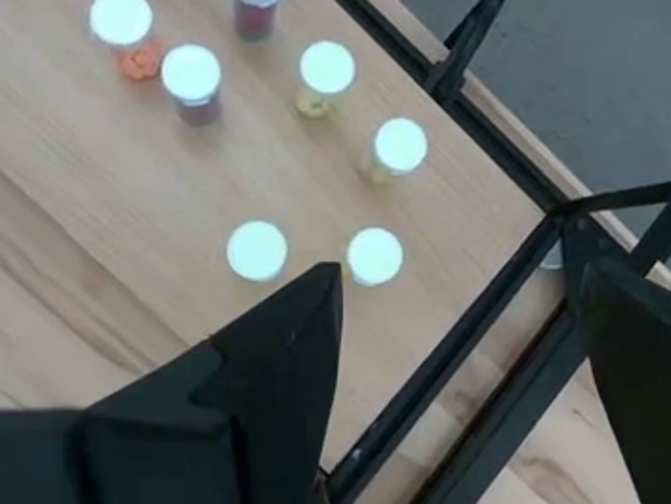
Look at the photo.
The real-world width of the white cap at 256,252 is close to 26 mm.
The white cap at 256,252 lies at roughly 278 mm from the camera.
